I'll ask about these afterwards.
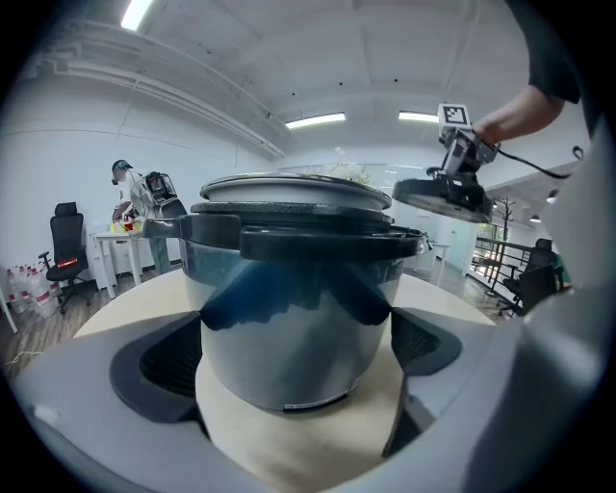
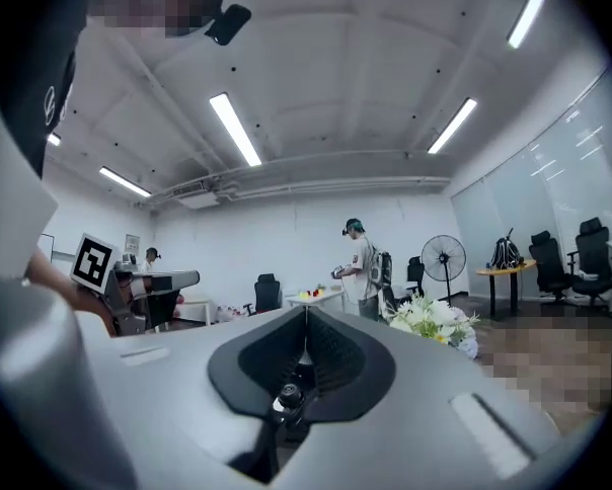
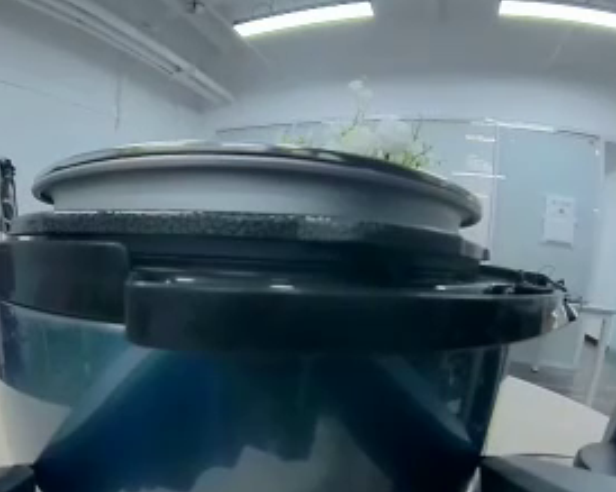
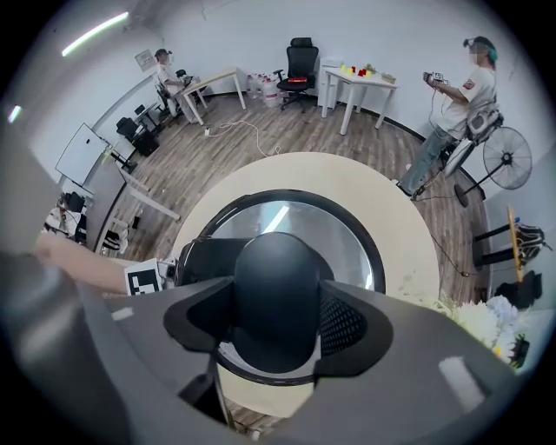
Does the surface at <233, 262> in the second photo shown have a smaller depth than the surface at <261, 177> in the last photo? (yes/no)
No.
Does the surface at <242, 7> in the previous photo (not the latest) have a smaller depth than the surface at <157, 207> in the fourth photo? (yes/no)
No.
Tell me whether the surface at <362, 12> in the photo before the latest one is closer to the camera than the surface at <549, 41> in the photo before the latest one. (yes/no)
Yes.
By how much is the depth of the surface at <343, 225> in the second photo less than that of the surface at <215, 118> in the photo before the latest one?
4.1 ft.
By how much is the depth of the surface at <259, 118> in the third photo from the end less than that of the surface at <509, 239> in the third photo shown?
3.8 ft.
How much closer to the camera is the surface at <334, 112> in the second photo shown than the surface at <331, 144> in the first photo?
4.0 ft.
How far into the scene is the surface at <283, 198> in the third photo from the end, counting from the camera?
11.4 ft.
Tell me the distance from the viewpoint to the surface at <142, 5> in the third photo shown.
10.4 ft.
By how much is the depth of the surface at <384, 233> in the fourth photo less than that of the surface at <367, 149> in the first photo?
9.1 ft.
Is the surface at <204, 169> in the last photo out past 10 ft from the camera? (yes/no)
No.
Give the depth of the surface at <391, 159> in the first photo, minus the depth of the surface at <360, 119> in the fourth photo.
4.3 ft.
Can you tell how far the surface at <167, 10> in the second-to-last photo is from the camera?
11.4 ft.
